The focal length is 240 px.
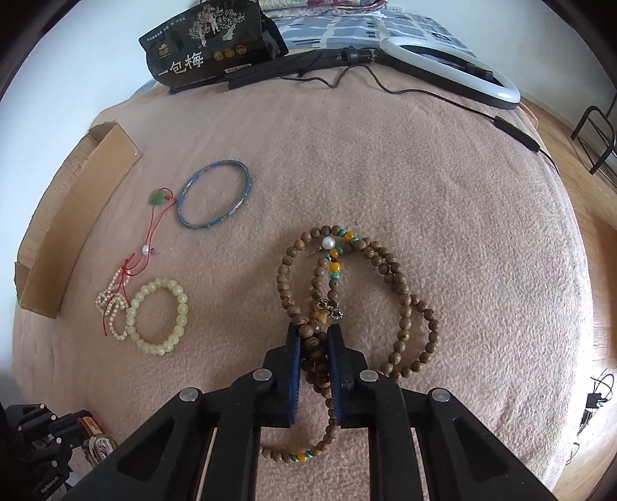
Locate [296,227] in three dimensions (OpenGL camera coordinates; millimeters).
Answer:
(-9, 26, -155)

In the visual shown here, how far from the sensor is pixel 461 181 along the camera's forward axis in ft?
0.507

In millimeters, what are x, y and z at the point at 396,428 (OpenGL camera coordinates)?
(24, -45, -52)

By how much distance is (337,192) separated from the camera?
6.35 inches

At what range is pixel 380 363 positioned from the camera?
0.391ft

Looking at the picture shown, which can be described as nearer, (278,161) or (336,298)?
(336,298)

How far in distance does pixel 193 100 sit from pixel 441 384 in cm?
44.0

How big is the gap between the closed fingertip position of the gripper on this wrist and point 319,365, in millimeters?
24

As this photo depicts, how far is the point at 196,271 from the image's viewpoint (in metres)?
0.154

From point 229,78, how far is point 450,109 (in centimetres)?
28.6

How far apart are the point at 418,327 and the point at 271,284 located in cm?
9.1

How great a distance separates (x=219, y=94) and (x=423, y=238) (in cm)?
32.1

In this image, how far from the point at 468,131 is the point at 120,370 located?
393 mm

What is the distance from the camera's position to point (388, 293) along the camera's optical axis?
133 mm

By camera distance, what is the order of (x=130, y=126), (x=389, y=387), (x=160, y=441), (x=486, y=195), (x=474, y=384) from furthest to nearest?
(x=130, y=126), (x=486, y=195), (x=474, y=384), (x=389, y=387), (x=160, y=441)

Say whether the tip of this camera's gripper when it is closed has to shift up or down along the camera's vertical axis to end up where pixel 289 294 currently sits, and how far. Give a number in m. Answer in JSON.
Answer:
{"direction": "up", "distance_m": 0.022}

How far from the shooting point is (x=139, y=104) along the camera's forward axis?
1.035 feet

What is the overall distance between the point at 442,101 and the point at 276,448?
0.362 m

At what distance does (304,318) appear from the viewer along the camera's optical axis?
0.388 feet

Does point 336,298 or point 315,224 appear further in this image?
point 315,224

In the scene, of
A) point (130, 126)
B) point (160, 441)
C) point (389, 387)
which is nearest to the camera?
point (160, 441)

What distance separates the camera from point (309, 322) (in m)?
0.116

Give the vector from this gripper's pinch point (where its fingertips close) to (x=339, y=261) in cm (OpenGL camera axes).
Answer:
(1.6, 4.0, -1.1)

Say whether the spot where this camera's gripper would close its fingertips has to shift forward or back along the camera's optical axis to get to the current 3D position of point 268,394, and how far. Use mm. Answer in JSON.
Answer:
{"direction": "back", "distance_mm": 57}

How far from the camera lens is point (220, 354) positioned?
132mm

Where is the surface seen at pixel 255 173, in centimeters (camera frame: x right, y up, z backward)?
(-4.4, 7.6, -17.9)

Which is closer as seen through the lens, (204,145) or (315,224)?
(315,224)
